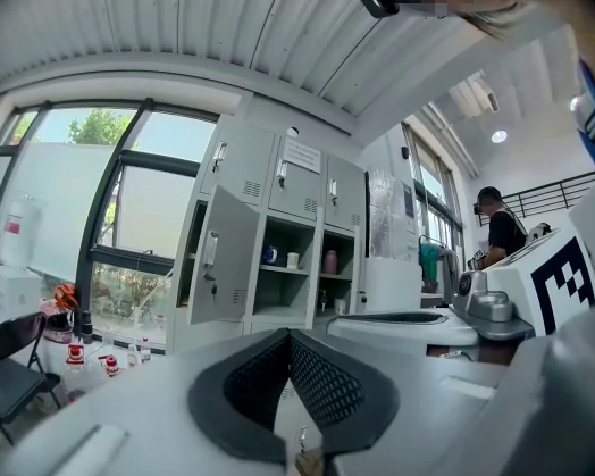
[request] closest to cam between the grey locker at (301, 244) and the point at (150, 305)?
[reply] The grey locker at (301, 244).
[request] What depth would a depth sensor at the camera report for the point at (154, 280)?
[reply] 1.192 meters.
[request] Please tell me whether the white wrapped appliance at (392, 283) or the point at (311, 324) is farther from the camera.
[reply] The white wrapped appliance at (392, 283).
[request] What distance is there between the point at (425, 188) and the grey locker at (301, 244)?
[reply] 3.613 meters.
